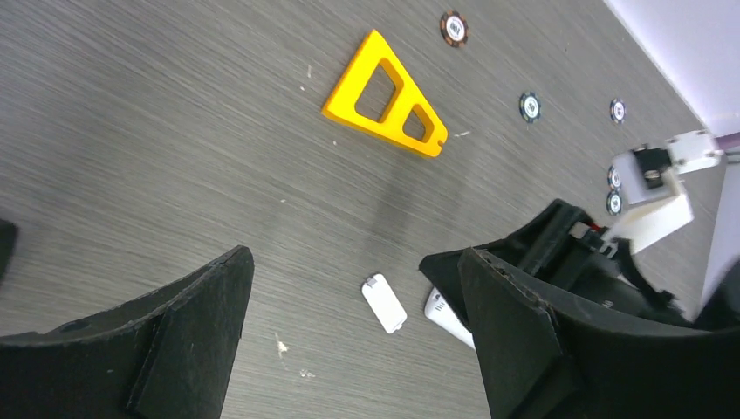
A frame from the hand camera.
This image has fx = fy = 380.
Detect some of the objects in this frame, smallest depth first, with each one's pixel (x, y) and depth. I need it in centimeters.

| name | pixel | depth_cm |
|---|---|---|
| black plastic object | [652, 162] | 21.8 |
| black plastic object | [9, 232] | 23.6 |
| yellow plastic triangle | [374, 51] | 35.4 |
| small white block | [376, 290] | 36.9 |
| poker chip | [454, 28] | 42.1 |
| poker chip | [530, 106] | 48.3 |
| poker chip | [617, 107] | 58.6 |

